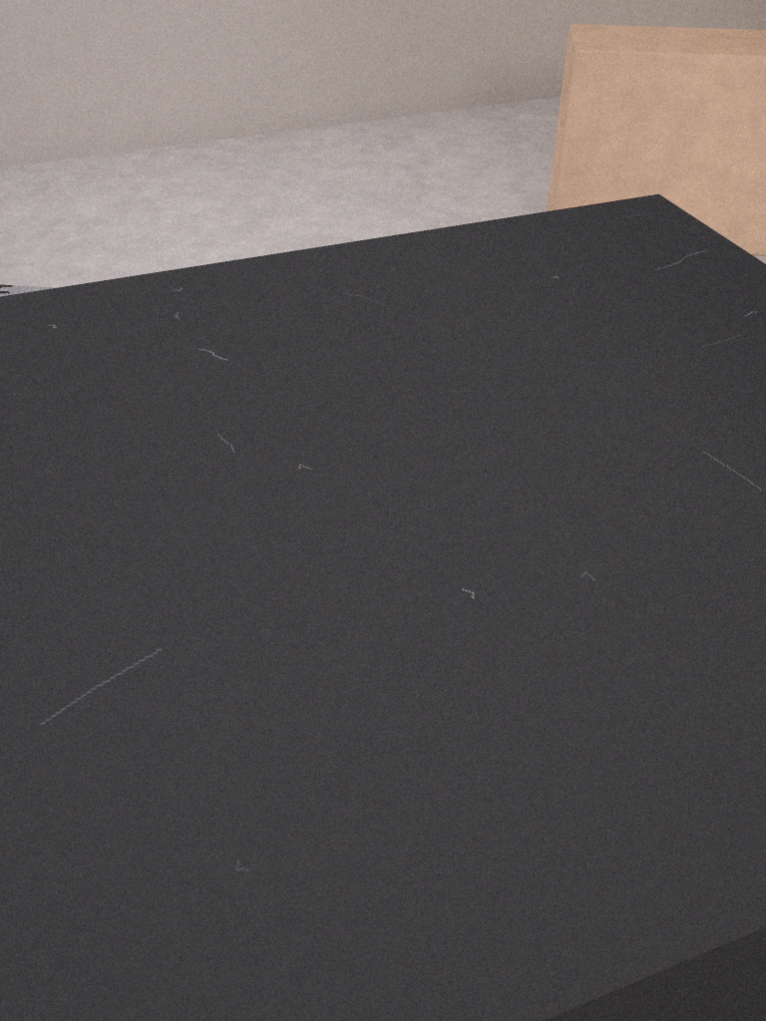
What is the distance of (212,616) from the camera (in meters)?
0.147

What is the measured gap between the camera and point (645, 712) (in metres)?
0.134

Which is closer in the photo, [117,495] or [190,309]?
[117,495]

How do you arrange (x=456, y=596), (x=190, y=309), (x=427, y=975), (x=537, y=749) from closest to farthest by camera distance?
(x=427, y=975)
(x=537, y=749)
(x=456, y=596)
(x=190, y=309)

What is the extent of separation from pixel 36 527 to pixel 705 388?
13.6 cm

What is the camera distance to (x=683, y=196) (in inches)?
84.22

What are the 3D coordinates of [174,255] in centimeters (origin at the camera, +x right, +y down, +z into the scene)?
(-48.8, -59.5, 219.3)

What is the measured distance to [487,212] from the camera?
239.3cm

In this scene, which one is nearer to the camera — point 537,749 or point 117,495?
point 537,749

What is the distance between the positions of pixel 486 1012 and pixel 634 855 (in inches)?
1.08

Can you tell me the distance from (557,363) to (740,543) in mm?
63

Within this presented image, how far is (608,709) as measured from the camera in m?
0.134

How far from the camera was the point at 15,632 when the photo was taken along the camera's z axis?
0.145 meters

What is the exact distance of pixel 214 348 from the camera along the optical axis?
20.9 cm

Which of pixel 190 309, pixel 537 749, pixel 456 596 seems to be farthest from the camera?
pixel 190 309

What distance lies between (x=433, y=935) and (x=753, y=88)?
223.1 centimetres

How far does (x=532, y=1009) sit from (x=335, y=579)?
71mm

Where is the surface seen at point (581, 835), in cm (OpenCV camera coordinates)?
(2.5, 4.1, 11.9)

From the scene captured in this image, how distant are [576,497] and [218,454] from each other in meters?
0.068

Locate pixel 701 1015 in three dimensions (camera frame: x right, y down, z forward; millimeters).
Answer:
(43, 68, 125)

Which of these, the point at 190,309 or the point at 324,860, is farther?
the point at 190,309

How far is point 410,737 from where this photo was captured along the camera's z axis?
13.0 cm

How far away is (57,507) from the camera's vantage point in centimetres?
16.7
